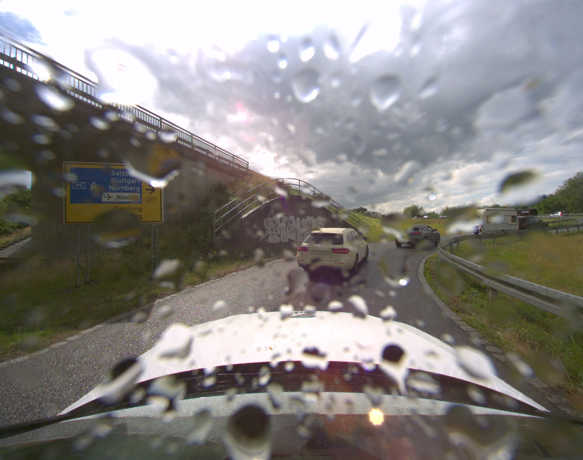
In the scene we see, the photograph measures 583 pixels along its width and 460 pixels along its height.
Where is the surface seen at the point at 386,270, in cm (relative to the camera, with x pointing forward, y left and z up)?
(758, -318, -144)

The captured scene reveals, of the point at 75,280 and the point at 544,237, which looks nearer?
the point at 75,280

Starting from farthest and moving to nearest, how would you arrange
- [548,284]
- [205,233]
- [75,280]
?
[205,233], [75,280], [548,284]

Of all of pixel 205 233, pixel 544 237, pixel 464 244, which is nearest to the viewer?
pixel 205 233

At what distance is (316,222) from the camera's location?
17260 mm

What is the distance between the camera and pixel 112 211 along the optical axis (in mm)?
6513

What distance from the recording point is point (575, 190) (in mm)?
57876

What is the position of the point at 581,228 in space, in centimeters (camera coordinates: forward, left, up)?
(1956, -2560, 0)

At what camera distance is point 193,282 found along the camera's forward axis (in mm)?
6115

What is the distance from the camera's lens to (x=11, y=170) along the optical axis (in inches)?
515

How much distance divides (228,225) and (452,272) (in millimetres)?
9853

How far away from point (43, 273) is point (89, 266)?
3.75 feet

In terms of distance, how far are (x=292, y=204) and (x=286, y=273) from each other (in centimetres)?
881

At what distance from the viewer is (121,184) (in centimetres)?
659

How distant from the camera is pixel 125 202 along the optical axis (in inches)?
259

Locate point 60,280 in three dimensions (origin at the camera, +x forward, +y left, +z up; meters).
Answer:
(7.02, 7.57, -1.65)

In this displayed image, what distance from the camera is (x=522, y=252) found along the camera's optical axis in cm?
1039

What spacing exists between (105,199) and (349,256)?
742 cm

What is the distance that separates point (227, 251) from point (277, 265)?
3119 mm

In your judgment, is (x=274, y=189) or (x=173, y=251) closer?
(x=173, y=251)

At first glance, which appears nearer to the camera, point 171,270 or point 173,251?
point 171,270

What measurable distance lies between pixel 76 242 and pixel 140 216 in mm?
10590

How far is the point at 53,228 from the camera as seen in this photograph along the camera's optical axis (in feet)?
47.1
